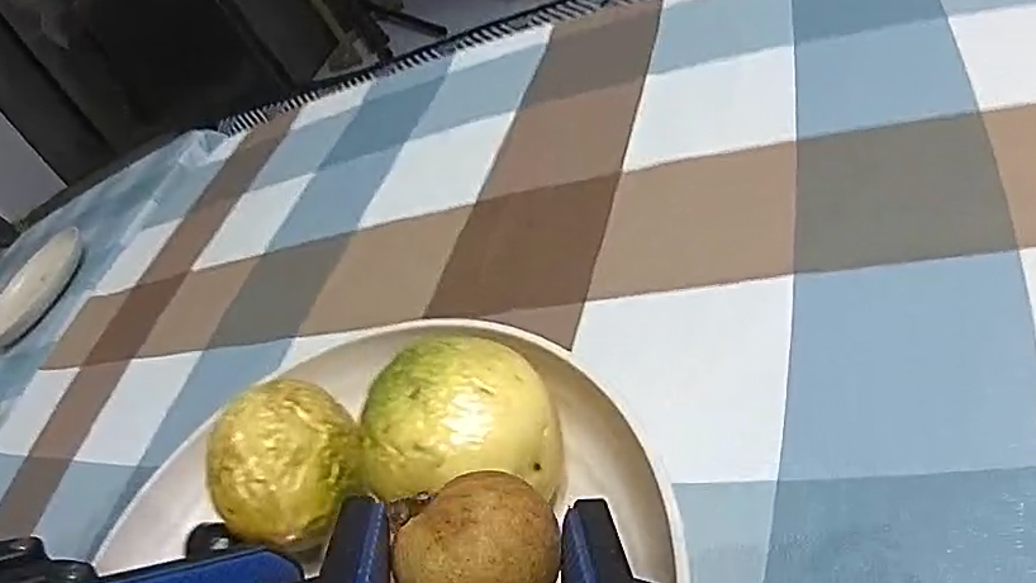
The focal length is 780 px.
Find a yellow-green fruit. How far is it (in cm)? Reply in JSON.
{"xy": [452, 406], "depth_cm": 16.6}
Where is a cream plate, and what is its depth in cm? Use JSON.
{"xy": [44, 274], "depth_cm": 89.5}
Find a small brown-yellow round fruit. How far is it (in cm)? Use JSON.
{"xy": [481, 554], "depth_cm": 12.0}
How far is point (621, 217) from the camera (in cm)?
26.0
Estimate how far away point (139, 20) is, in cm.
196.7
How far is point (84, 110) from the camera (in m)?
2.403
